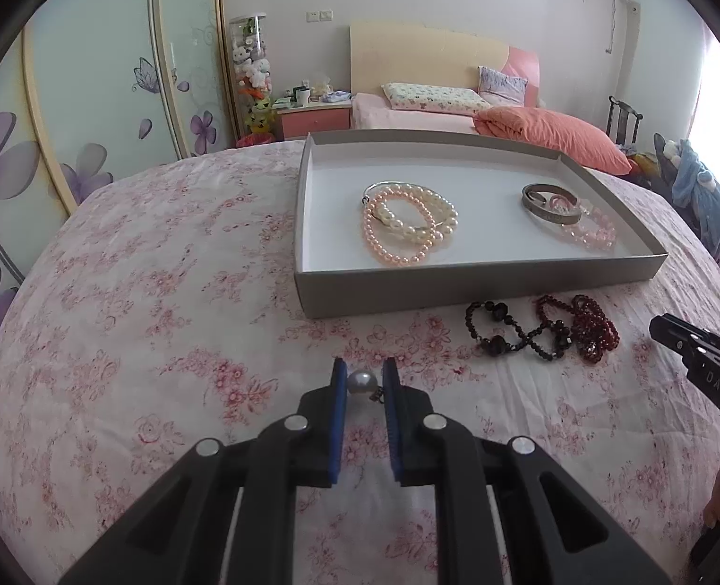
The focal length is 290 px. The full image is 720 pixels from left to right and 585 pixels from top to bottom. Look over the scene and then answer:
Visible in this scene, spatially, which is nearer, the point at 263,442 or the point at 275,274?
the point at 263,442

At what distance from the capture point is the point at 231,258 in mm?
187

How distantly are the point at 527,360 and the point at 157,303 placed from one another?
23.0 centimetres

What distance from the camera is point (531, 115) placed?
3.009 ft

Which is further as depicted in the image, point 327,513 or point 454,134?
point 454,134

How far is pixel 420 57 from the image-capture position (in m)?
1.480

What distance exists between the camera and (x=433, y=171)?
0.266 metres

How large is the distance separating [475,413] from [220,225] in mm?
222

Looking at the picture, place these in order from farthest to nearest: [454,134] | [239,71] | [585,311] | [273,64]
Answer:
[273,64]
[239,71]
[454,134]
[585,311]

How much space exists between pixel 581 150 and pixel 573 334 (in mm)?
1231

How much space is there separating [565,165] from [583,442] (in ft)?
1.108

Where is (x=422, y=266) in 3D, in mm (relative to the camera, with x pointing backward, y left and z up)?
(-131, -28, 12)

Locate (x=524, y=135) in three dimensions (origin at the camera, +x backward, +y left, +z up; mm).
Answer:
(-864, -625, 604)

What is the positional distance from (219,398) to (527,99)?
2.539m

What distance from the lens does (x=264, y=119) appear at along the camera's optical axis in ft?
5.320

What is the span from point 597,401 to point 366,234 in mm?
181

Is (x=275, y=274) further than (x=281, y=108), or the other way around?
(x=281, y=108)

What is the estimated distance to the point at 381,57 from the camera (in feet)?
4.854

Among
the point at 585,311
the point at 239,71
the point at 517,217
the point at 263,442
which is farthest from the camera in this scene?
the point at 239,71

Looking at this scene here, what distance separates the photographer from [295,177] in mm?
264

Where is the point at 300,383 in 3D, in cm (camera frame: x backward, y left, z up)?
(-13.0, 2.8, -4.3)

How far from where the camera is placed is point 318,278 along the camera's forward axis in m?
0.129

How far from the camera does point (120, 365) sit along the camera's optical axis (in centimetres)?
12.9
